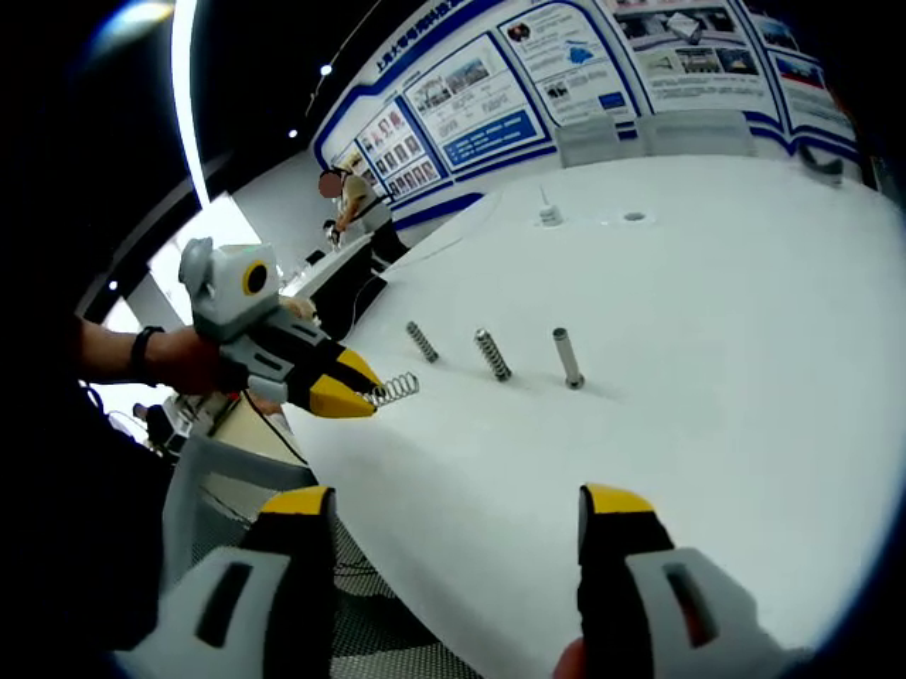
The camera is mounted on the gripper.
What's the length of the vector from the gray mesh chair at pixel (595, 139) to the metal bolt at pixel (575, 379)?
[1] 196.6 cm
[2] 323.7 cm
1

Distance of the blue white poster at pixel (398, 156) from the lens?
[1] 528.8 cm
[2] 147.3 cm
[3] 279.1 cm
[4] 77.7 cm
3

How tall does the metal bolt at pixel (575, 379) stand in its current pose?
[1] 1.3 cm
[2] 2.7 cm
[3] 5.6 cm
3

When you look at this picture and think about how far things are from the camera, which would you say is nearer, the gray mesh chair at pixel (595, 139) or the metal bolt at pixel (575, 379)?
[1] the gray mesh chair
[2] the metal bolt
2

